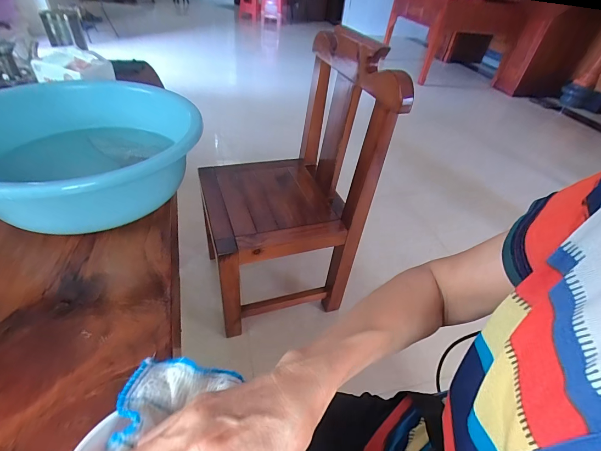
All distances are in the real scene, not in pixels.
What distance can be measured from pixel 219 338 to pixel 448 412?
0.904m

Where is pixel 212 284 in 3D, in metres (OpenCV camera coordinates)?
(-0.342, 0.230, 1.221)

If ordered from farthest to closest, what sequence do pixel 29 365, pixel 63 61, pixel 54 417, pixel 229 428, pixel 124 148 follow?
pixel 63 61
pixel 124 148
pixel 29 365
pixel 54 417
pixel 229 428

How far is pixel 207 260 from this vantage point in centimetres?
131.5

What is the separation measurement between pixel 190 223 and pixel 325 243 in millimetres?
811

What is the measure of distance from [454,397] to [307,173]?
3.084ft

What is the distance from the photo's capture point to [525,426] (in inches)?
8.07

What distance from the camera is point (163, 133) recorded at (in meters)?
0.546

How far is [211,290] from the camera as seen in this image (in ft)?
3.930

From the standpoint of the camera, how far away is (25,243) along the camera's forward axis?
39.1 cm

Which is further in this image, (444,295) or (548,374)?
(444,295)

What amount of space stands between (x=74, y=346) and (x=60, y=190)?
0.160m

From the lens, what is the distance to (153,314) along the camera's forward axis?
338mm

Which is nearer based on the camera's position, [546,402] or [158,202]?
[546,402]

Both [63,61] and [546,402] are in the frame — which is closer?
[546,402]

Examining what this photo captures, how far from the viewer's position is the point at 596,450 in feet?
0.534

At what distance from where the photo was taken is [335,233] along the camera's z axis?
3.053 ft

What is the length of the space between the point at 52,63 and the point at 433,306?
2.914 feet

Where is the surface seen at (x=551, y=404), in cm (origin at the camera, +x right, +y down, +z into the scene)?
(15.1, 10.7, 18.9)

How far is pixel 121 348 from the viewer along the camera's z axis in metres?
0.308

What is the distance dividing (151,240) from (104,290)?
8.8 centimetres

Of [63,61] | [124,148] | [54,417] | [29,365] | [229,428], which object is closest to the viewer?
[229,428]

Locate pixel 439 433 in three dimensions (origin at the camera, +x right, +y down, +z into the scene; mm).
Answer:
(135, 203, 307)
